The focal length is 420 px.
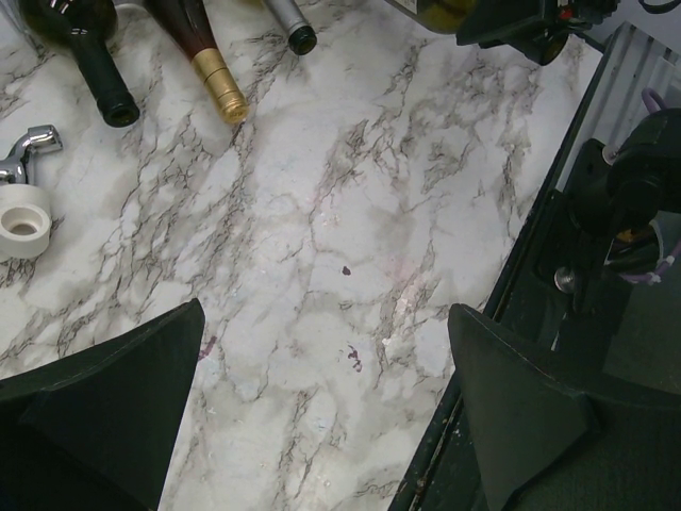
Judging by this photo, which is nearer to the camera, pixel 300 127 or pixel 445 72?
pixel 300 127

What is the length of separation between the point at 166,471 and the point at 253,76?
409mm

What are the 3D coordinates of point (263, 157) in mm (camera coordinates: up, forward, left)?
(104, 416, 81)

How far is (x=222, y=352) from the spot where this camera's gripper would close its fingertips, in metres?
0.243

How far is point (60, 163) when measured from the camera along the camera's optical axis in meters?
0.374

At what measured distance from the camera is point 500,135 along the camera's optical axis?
484 mm

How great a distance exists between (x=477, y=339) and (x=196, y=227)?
32.3 cm

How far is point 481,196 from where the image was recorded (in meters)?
0.458

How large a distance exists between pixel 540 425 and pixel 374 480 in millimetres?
323

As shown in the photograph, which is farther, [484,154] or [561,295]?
[484,154]

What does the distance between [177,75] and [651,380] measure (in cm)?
59.0

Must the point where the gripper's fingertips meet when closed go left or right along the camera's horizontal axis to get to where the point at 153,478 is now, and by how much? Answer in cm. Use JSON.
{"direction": "left", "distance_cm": 4.5}

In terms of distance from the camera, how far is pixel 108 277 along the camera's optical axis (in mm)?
359

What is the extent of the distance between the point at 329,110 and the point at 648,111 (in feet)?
1.410

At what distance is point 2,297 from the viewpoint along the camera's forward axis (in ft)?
1.109

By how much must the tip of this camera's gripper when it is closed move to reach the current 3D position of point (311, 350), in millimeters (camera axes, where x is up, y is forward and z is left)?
(-63, 230, 23)

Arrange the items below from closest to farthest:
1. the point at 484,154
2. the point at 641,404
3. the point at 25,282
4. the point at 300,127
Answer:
the point at 641,404 < the point at 25,282 < the point at 300,127 < the point at 484,154

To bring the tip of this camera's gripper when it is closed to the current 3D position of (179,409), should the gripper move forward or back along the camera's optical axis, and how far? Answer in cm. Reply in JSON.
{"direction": "back", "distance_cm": 2.1}

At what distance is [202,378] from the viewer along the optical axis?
13.94 inches

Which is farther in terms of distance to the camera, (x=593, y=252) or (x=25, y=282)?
(x=593, y=252)

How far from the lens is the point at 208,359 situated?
359 mm

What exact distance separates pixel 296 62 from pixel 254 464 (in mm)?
401

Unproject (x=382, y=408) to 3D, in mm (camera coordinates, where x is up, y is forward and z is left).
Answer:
(-134, 379, -35)

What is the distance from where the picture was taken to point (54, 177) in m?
0.370

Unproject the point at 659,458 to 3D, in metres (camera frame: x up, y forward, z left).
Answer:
(-0.026, 0.054, -0.041)

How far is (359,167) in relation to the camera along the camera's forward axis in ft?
1.429

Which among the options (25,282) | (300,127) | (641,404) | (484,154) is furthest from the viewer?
(484,154)
